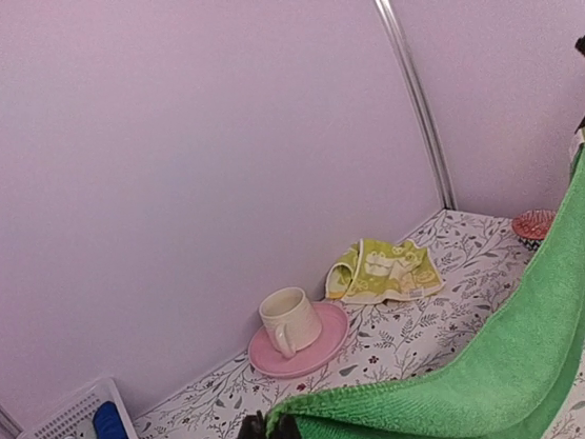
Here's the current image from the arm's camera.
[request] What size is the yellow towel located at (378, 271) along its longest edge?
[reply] 22.7 centimeters.
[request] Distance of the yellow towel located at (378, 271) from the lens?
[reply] 75.4 centimeters.
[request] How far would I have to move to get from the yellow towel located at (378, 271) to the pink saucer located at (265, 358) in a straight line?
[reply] 30.8 centimeters.
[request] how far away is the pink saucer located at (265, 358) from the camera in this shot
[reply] 64.8 centimeters.
